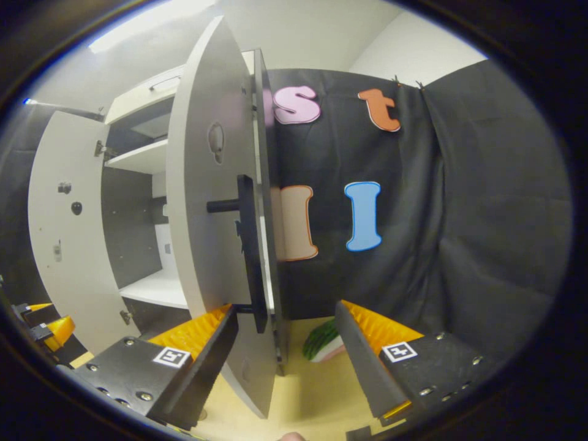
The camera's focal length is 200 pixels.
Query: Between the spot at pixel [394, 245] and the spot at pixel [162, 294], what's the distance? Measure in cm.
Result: 80
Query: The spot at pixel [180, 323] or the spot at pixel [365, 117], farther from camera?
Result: spot at pixel [365, 117]
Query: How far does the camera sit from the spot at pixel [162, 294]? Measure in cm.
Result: 40
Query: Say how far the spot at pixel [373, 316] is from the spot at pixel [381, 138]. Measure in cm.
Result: 75
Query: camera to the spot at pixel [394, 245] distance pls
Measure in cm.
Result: 68
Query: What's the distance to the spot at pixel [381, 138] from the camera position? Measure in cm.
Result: 65
